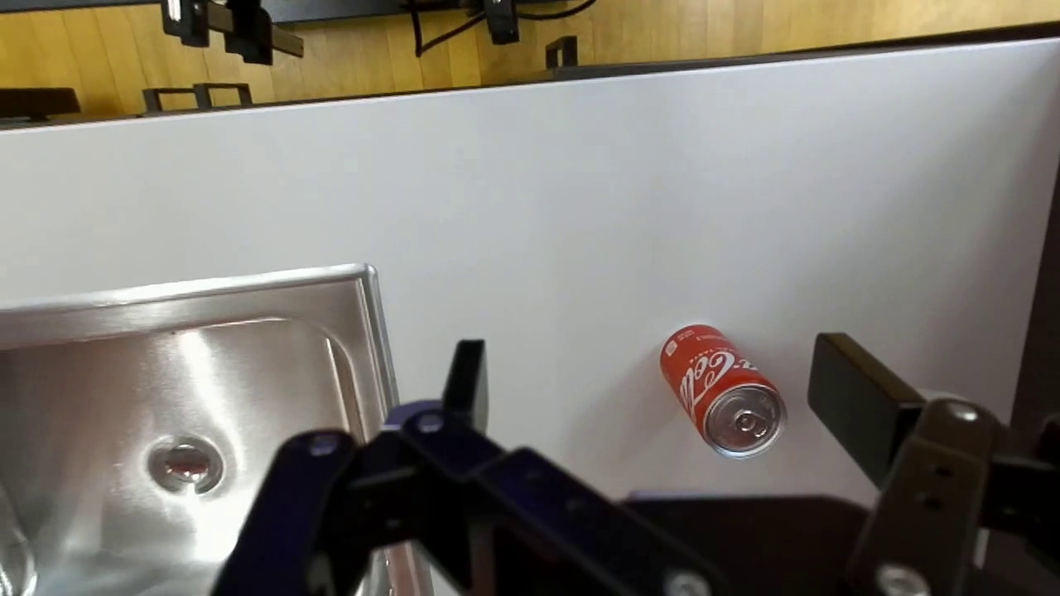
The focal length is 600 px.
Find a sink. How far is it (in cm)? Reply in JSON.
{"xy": [273, 396], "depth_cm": 46.6}
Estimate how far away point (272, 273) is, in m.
0.43
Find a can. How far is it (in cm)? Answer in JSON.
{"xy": [713, 372], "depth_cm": 39.9}
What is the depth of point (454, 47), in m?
1.23
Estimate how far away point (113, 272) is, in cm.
42.1
